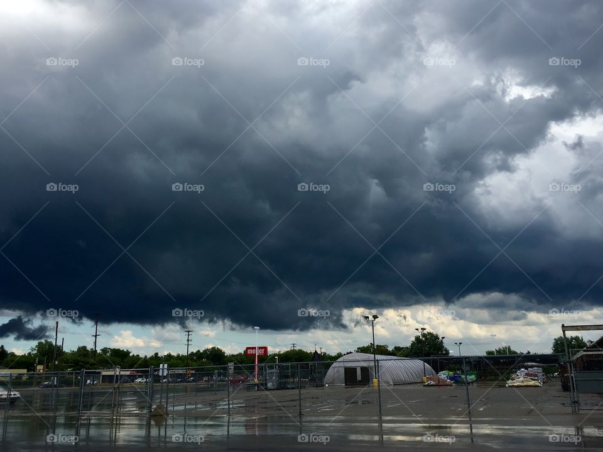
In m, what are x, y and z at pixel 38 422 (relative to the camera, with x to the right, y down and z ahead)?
(-11.15, 8.31, 20.52)

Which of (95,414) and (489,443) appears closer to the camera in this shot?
(489,443)

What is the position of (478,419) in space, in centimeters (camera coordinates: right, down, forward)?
(621, 678, 1697)

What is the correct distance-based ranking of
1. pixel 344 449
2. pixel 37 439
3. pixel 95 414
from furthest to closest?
pixel 95 414 → pixel 37 439 → pixel 344 449

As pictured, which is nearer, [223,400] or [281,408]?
[281,408]

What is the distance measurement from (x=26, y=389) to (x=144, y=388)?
66.1 feet

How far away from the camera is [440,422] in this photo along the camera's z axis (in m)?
16.5

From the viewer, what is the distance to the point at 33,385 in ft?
80.9

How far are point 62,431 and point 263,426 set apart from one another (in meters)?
6.91

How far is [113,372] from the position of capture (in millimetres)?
22781

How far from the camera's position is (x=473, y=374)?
3344 centimetres

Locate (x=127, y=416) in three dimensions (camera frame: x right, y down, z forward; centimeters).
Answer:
(-805, 884, 2247)

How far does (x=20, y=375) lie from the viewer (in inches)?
912

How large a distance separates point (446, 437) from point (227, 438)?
20.3 ft

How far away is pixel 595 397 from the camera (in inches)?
1066

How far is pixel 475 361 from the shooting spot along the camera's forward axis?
21.3m

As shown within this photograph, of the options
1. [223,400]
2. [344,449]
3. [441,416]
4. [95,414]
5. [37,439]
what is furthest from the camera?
[223,400]

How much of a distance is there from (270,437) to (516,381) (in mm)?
38037

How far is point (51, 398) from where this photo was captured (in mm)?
26906

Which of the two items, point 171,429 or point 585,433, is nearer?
point 585,433

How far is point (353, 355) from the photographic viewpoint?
235ft

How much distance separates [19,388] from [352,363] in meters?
41.4

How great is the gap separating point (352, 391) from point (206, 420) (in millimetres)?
25716
